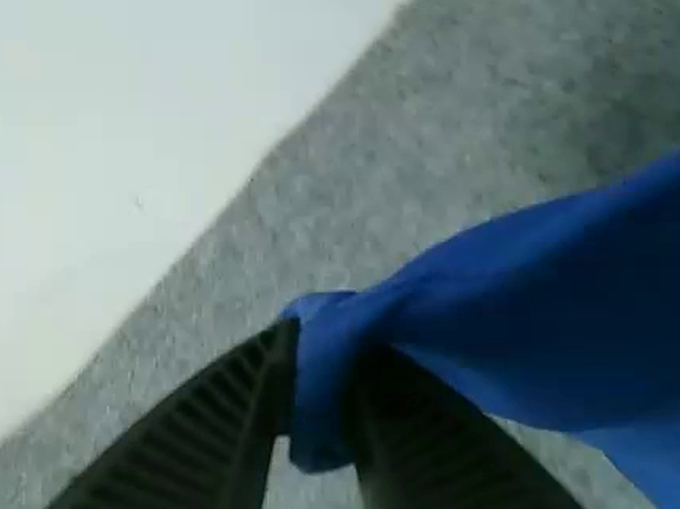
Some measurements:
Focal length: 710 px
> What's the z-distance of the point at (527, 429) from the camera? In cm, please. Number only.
29.9
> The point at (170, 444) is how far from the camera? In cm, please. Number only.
9.9
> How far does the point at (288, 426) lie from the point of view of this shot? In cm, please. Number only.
12.4
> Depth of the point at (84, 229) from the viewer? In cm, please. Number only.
41.3
